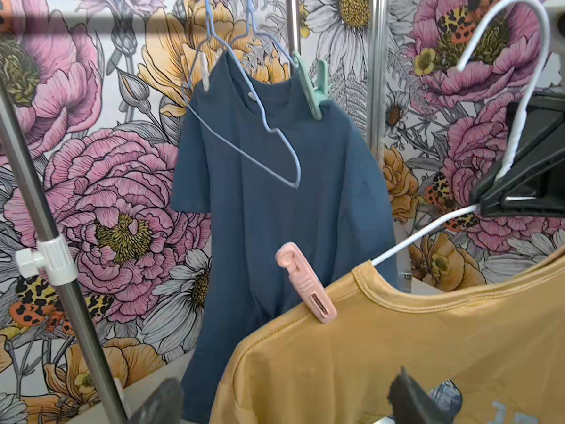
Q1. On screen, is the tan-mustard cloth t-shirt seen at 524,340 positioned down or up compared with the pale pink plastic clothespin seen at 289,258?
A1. down

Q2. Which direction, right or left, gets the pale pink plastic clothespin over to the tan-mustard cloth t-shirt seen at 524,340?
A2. right

